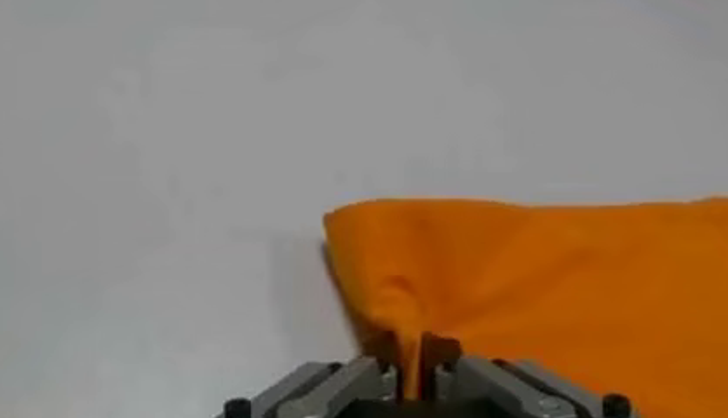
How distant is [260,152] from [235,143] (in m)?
0.013

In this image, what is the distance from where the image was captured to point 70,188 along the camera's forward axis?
246 millimetres

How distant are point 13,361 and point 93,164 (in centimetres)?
9.4

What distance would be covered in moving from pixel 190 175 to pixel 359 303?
0.098 m

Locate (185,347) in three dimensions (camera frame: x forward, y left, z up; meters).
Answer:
(0.215, 0.067, -0.052)

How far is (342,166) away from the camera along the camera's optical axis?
29.7 centimetres

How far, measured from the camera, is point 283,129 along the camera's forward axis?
30.3 cm

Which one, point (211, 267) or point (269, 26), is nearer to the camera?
point (211, 267)

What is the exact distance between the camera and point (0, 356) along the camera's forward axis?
0.647ft

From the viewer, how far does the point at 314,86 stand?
1.090 feet

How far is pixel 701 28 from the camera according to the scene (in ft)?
1.749

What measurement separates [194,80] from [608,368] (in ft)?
0.822

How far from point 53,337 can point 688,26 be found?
1.860 feet

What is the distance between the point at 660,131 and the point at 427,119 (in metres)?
0.181

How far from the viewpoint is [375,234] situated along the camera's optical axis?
25.7cm

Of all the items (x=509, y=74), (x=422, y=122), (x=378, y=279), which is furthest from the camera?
(x=509, y=74)

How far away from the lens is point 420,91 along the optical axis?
35.5 cm

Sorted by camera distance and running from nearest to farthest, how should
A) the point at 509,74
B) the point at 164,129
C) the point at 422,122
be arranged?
the point at 164,129
the point at 422,122
the point at 509,74

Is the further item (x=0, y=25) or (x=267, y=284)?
(x=0, y=25)

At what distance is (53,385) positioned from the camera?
195 millimetres

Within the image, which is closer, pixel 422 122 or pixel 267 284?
pixel 267 284

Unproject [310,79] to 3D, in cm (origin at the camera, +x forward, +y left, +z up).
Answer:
(33.5, 3.1, 7.5)

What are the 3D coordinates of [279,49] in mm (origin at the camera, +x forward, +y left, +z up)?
(346, 50, 95)
